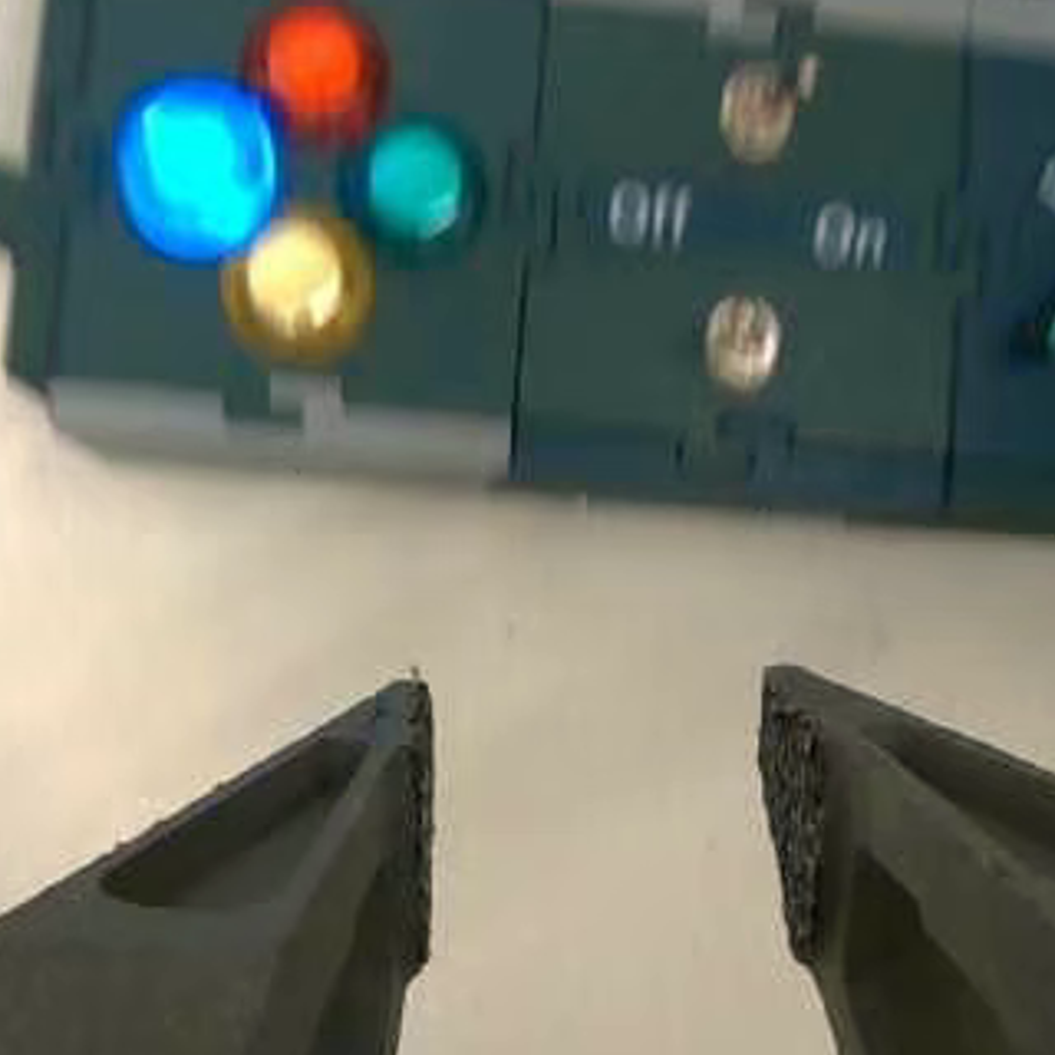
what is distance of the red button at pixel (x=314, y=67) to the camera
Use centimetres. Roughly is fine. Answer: 31 centimetres.
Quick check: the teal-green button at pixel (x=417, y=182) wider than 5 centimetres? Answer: No.
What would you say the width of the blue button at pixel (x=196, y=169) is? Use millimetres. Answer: 36 millimetres.
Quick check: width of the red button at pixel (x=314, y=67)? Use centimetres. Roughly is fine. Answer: 3 centimetres.
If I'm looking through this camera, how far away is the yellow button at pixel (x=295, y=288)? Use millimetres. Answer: 303 millimetres.
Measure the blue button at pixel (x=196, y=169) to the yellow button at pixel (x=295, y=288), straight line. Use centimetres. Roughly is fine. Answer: 3 centimetres.
